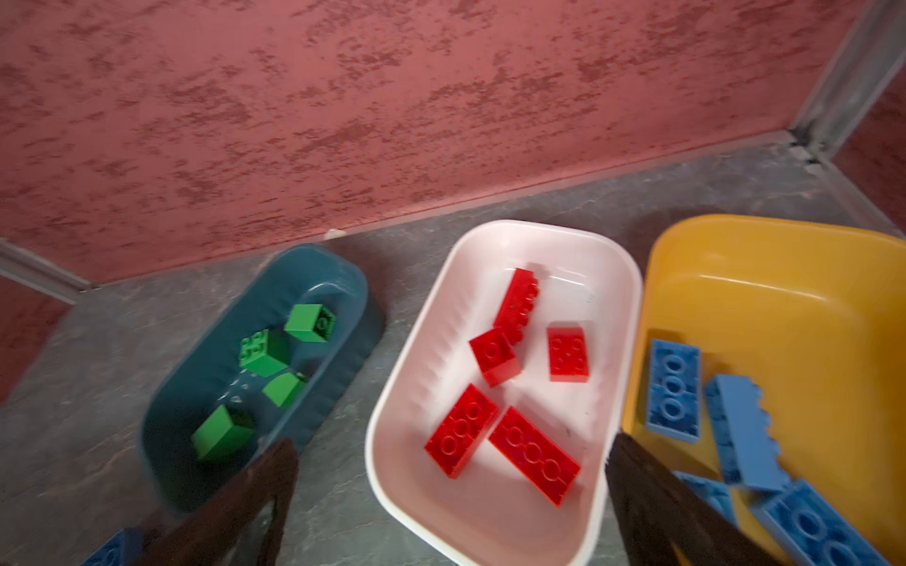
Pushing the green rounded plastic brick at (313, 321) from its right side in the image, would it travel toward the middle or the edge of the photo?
the edge
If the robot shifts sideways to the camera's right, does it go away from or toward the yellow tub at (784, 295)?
toward
